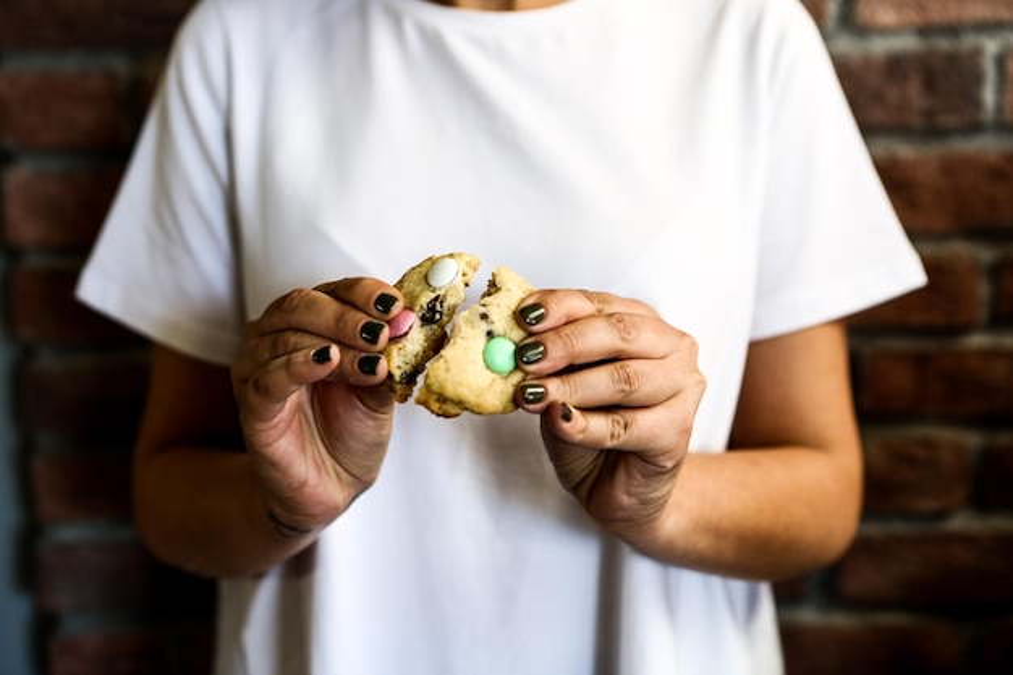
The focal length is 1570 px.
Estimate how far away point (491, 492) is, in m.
0.77
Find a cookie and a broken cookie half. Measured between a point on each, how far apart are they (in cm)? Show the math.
Cookie: pixel (479, 355), depth ≈ 65.8 cm
Broken cookie half: pixel (468, 342), depth ≈ 66.5 cm
Difference in the image plane ≈ 0.7 cm
Depth difference = 66.5 − 65.8 = 0.7 cm
Total distance = √(difference in the image plane² + depth difference²) = √(0.7² + 0.7²) = 1.0 cm
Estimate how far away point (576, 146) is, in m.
0.77
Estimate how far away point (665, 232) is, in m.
0.76
